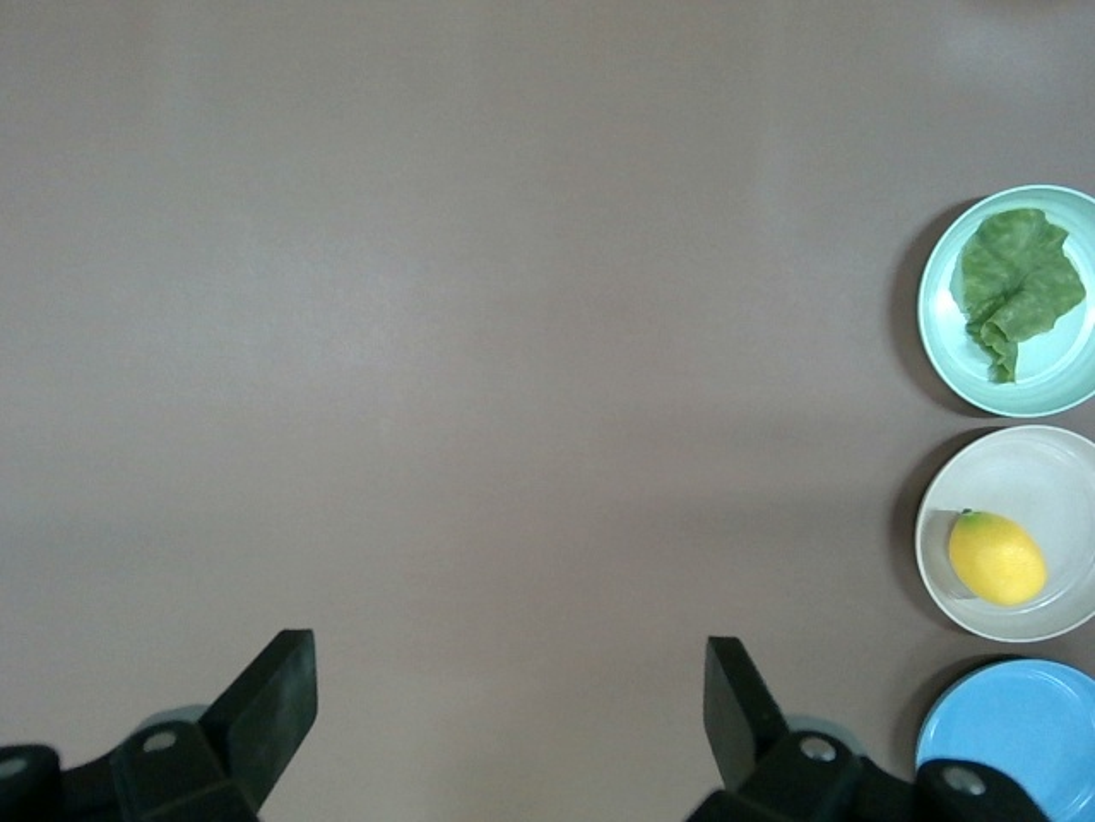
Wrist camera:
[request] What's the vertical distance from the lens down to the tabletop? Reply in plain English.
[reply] The camera is 59.1cm above the tabletop.
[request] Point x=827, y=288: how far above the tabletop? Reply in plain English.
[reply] Relative to the tabletop, the height of point x=827, y=288 is 0.0cm.
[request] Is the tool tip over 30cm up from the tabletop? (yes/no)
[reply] Yes.
